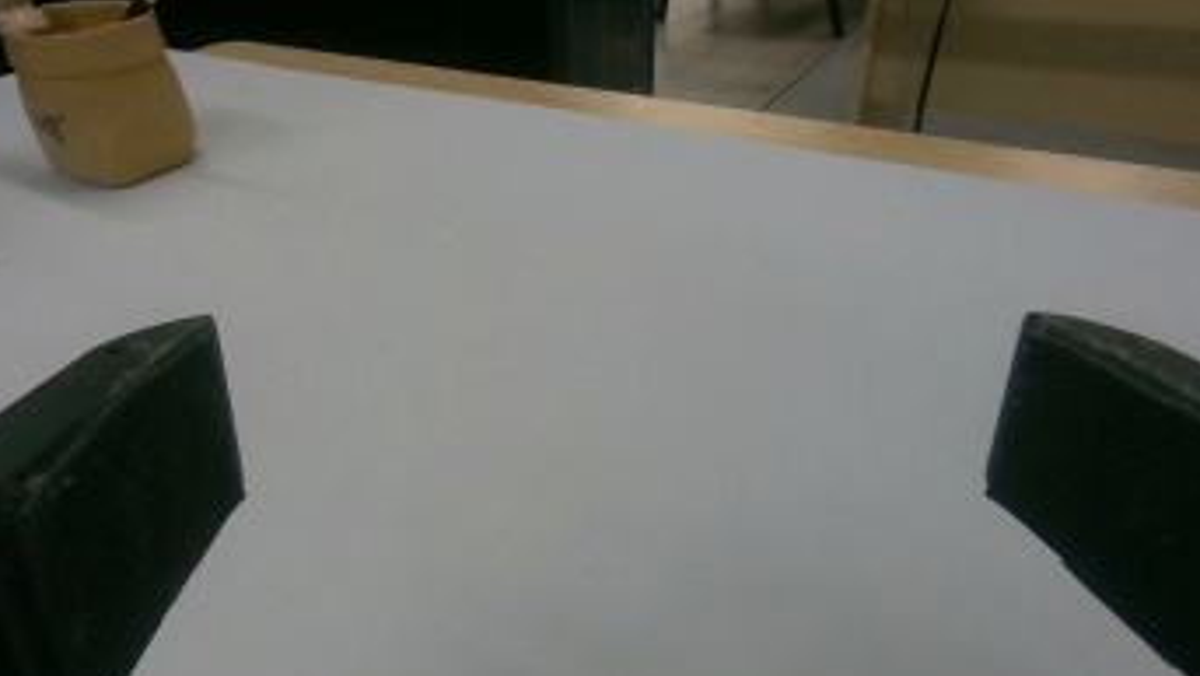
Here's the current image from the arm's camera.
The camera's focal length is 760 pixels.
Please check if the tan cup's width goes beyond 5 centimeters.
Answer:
Yes.
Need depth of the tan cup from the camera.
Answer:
The camera is 36.7 centimeters from the tan cup.
